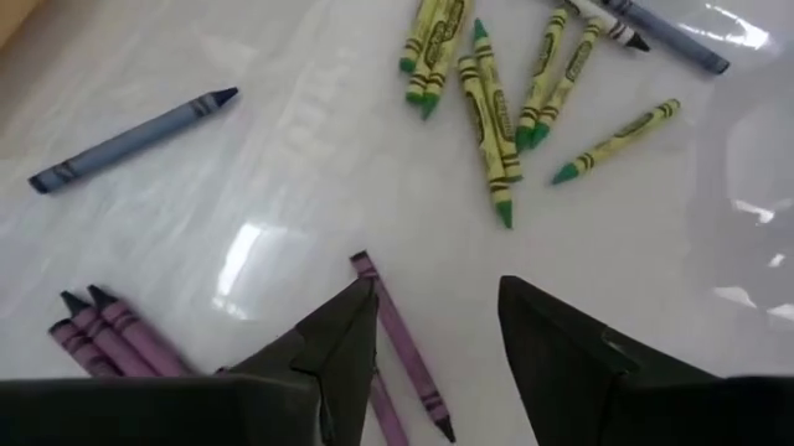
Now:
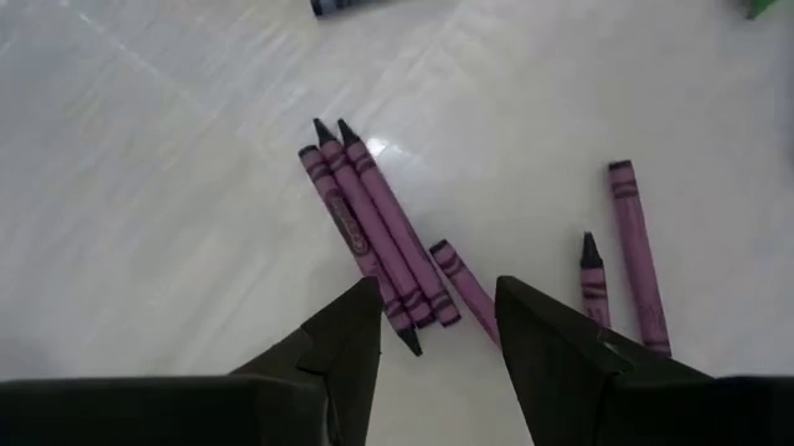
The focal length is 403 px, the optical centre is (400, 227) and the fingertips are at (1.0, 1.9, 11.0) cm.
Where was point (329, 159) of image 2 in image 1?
[84, 328]
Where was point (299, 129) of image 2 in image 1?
[48, 307]
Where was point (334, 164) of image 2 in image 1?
[91, 331]
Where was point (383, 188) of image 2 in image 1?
[149, 338]
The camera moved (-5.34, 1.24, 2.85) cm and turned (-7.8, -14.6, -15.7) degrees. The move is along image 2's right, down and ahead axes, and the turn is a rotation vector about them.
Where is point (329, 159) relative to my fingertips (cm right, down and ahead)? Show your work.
Same point in image 1: (84, 328)
Lens distortion: small
With the camera's turn undone = (84, 328) rotated by (7.8, 14.6, 15.7) degrees = (220, 199)
Disparity in x = 220 - 329 = -109 px
Pixels from centre = 220 - 400 = -180 px
Depth = (focal length * move right - pixels from centre * move ahead) / disparity = (403 * (-5.34) - (-180) * 2.85) / (-109) = (-2152.02 - (-513)) / (-109) = -1639.02 / (-109) = 15.0 cm
Right of the camera = (x - centre x) * depth / focal length = (329 - 400) * 15.0 / 403 = -2.6 cm
Down from the camera = (y - centre y) * depth / focal length = (159 - 227) * 15.0 / 403 = -2.5 cm
From the fingertips = (right, down, depth) - fingertips = (-2.6, -2.5, 15.0) - (1.0, 1.9, 11.0) = (-3.6, -4.4, 4.0) cm
Between the fingers? no
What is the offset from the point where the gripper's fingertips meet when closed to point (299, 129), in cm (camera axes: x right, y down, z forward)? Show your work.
Same point in image 1: (48, 307)
Lens distortion: small
With the camera's turn undone = (48, 307) rotated by (7.8, 14.6, 15.7) degrees = (199, 174)
Disparity in x = 199 - 299 = -100 px
Pixels from centre = 199 - 400 = -201 px
Depth = (focal length * move right - pixels from centre * move ahead) / disparity = (403 * (-5.34) - (-201) * 2.85) / (-100) = (-2152.02 - (-572.85)) / (-100) = -1579.17 / (-100) = 15.8 cm
Right of the camera = (x - centre x) * depth / focal length = (299 - 400) * 15.8 / 403 = -4.0 cm
Down from the camera = (y - centre y) * depth / focal length = (129 - 227) * 15.8 / 403 = -3.8 cm
From the fingertips = (right, down, depth) - fingertips = (-4.0, -3.8, 15.8) - (1.0, 1.9, 11.0) = (-5.0, -5.7, 4.8) cm
Between the fingers? no
